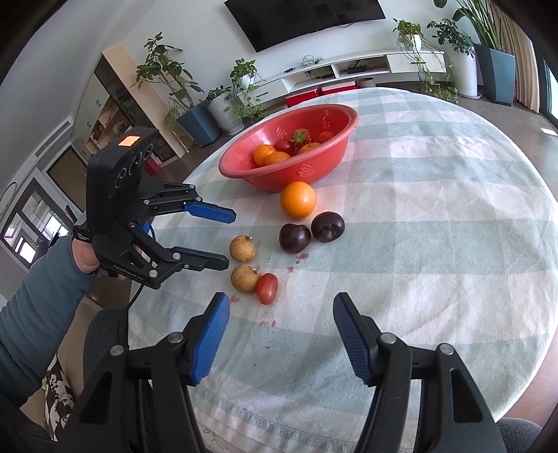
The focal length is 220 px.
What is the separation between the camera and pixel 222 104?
1868 mm

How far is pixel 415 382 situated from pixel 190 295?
9.19 inches

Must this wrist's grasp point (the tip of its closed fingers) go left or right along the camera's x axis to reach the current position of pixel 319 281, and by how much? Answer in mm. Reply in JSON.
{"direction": "right", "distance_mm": 32}

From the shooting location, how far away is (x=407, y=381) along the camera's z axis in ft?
0.158

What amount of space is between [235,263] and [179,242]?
0.134 meters

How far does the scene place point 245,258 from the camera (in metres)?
0.211

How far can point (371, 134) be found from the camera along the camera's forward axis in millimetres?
273

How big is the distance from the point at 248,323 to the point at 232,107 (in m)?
2.371

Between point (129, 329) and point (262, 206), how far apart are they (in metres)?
0.259

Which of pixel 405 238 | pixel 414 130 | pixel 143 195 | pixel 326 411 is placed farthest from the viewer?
pixel 414 130

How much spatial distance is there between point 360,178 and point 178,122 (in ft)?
8.943

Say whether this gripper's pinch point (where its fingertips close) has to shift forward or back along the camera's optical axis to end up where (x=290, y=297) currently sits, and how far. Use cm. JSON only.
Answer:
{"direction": "forward", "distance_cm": 4.6}

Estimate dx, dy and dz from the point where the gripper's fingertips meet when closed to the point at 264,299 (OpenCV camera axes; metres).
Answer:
(-0.014, 0.010, 0.043)

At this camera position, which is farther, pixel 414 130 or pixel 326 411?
pixel 414 130

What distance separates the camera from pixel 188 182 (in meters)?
0.453

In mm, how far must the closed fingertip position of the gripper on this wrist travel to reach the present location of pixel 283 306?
47

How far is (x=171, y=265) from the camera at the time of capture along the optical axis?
0.171 m

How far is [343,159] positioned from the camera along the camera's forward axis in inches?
10.18

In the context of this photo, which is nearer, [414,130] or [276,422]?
[276,422]

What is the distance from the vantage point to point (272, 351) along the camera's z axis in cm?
15.1

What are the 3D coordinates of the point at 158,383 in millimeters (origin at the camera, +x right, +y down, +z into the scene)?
(-38, 45, 49)

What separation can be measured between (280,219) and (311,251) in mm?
63

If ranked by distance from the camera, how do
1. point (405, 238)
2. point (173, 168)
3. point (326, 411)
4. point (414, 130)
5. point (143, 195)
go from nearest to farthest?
point (326, 411) < point (405, 238) < point (143, 195) < point (414, 130) < point (173, 168)

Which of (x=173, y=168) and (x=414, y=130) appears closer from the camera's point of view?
(x=414, y=130)

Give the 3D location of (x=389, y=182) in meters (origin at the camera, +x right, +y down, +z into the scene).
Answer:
(0.118, -0.065, 0.202)

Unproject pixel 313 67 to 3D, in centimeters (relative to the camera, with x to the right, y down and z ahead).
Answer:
(28.6, -151.3, 137.7)

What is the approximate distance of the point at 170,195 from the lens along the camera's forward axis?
231 millimetres
